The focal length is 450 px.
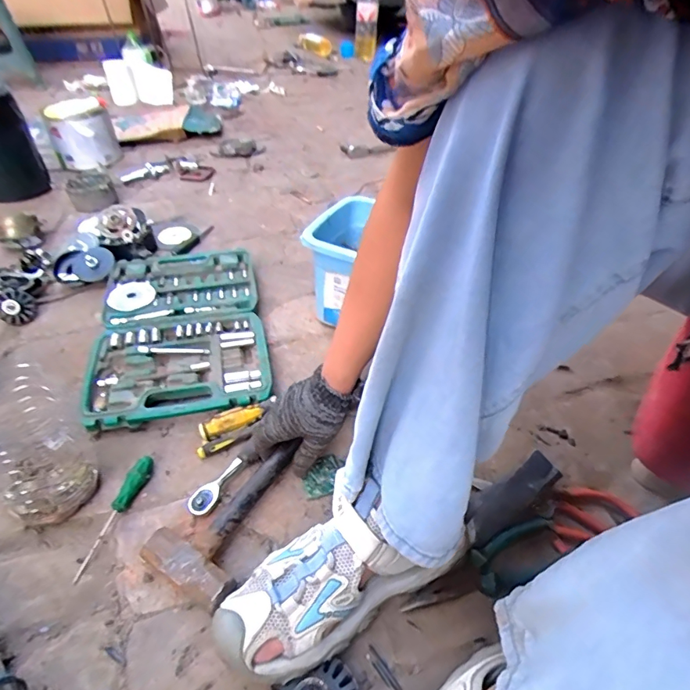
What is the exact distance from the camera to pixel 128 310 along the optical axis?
76.6 cm

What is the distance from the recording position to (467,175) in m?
0.233

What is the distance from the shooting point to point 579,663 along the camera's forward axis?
260 millimetres

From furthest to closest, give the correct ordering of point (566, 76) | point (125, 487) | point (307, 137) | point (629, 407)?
point (307, 137)
point (629, 407)
point (125, 487)
point (566, 76)

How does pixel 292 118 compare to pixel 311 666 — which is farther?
pixel 292 118

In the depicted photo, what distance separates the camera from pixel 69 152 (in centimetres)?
126.8

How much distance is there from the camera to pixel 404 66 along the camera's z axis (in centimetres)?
23.8

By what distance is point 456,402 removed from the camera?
0.290 meters

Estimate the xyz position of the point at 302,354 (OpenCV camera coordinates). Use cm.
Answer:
(-6.8, 1.6, 71.9)

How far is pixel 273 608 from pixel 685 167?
422 mm

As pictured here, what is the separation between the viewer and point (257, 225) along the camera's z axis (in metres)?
1.037

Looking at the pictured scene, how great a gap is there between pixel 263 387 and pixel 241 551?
0.217 metres

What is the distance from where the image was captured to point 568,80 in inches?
7.69

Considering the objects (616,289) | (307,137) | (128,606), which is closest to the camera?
(616,289)

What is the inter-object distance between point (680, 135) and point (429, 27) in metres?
0.124

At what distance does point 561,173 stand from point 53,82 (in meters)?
2.653

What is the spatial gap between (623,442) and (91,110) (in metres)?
1.532

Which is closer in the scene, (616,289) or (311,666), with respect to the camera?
(616,289)

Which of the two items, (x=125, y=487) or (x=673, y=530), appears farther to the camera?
(x=125, y=487)

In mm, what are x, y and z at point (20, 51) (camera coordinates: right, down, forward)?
(-1526, -1383, 2128)

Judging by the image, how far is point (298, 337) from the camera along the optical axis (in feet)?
2.471

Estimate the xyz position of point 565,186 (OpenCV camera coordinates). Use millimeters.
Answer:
(104, -75, 213)

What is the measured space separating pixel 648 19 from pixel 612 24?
0.50 inches
